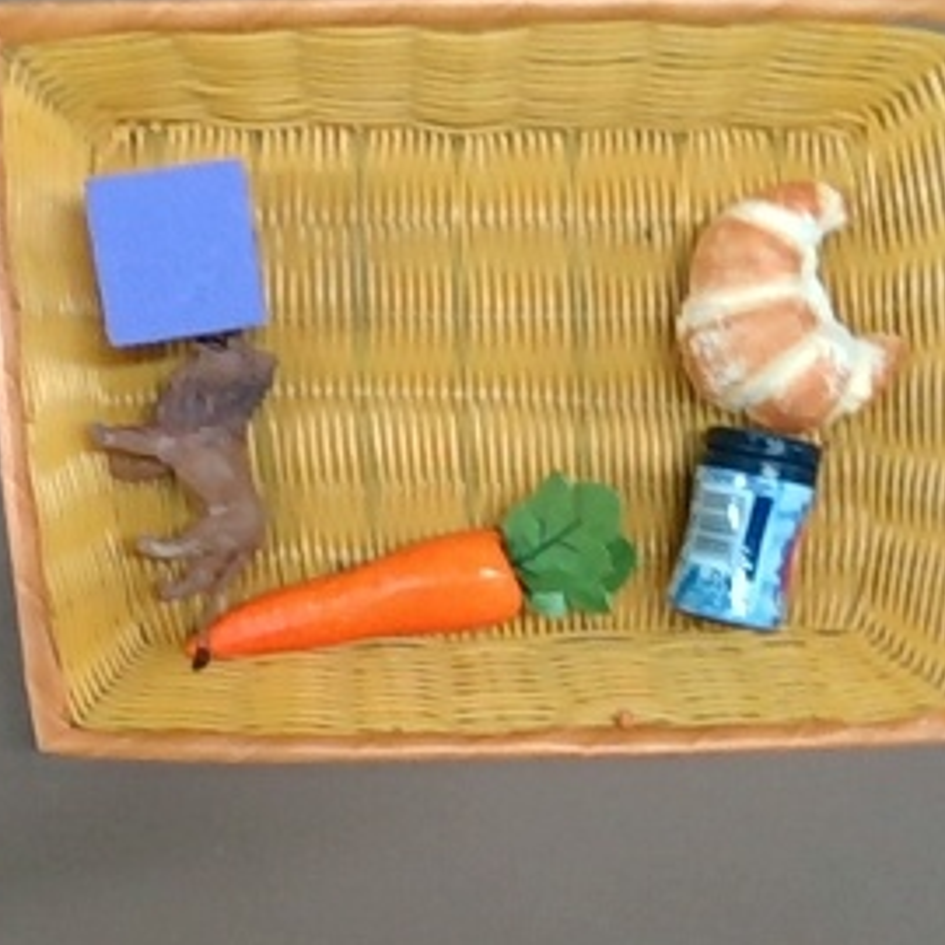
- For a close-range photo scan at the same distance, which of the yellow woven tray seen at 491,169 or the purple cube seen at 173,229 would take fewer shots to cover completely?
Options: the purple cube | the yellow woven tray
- the purple cube
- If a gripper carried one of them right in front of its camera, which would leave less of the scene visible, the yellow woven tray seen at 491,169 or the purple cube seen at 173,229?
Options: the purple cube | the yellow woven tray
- the yellow woven tray
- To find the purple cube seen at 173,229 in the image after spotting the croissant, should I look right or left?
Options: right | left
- left
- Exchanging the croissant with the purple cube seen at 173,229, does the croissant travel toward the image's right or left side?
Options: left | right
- left
